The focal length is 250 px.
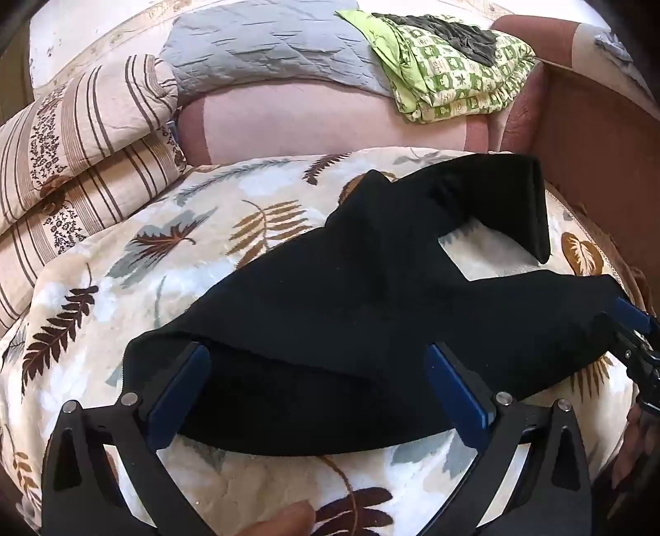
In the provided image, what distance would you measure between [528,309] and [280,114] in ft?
1.795

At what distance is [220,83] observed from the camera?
425mm

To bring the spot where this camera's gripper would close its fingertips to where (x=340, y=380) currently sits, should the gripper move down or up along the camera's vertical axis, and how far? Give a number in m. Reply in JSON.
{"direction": "down", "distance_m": 0.034}

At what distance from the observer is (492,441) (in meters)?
0.047

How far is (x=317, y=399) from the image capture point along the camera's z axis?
0.140 m

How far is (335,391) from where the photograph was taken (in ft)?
0.469

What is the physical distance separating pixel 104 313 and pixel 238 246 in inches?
7.08

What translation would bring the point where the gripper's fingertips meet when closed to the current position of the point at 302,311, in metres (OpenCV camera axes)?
(-0.010, -0.005, 0.045)

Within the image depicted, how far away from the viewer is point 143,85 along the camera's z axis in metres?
0.235

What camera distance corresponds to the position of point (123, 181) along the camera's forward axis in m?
0.305

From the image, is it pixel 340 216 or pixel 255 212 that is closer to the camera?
pixel 340 216

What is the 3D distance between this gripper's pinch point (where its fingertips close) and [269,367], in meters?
0.045

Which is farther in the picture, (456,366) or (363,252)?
(363,252)

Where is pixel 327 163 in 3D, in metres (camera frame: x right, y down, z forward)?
(0.020, -0.195, 0.438)

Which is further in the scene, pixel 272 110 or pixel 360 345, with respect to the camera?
pixel 272 110

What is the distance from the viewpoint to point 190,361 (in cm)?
9.2

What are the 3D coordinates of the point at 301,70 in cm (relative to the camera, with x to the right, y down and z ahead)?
(-3.1, -41.5, 41.1)

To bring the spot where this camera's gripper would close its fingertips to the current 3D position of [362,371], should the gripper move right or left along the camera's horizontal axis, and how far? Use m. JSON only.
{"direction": "right", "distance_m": 0.029}

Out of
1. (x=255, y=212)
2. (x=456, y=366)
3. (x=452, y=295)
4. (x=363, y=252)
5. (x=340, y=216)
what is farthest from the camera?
(x=255, y=212)

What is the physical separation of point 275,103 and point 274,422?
560 mm

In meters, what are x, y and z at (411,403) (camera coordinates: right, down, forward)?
(0.060, 0.084, 0.136)

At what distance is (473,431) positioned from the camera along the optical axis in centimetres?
6.0

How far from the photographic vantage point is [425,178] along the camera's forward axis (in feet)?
1.040

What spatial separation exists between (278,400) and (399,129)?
1.826 feet

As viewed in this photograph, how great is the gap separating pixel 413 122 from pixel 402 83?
0.325ft

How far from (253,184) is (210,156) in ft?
0.771

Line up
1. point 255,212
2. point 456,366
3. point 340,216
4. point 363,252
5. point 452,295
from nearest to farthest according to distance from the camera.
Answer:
1. point 456,366
2. point 452,295
3. point 363,252
4. point 340,216
5. point 255,212
